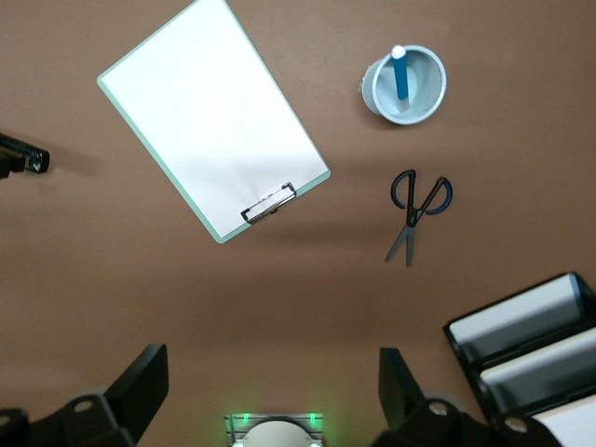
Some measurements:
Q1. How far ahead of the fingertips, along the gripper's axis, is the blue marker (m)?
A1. ~0.272 m

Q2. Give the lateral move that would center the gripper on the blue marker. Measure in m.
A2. 0.125 m to the right

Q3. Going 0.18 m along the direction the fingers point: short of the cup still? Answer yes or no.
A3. Yes

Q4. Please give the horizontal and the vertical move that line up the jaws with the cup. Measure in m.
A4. 0.182 m to the right, 0.219 m up

